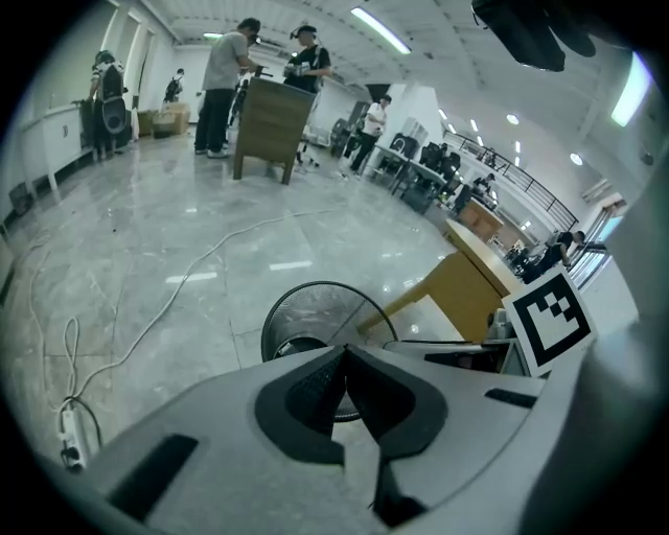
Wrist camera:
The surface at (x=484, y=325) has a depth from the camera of twenty-four centimetres.
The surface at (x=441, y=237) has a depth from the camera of two hundred twenty-two centimetres.
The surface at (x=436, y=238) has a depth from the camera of one hundred ninety-nine centimetres.
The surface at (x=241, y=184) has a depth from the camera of ninety-seven centimetres.
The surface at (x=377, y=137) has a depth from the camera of two hundred twenty-six centimetres.
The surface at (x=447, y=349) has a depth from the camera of twelve centimetres.
